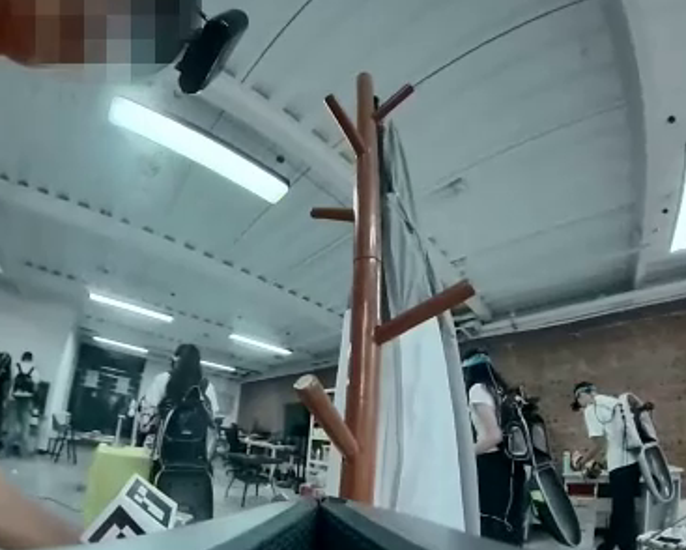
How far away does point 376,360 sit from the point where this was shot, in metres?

0.25 metres

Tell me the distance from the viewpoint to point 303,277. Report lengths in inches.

140 inches

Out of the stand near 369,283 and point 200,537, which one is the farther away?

the stand near 369,283

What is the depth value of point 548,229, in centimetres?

248 centimetres

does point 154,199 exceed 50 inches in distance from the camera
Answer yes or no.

yes

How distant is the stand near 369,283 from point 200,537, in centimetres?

26 centimetres

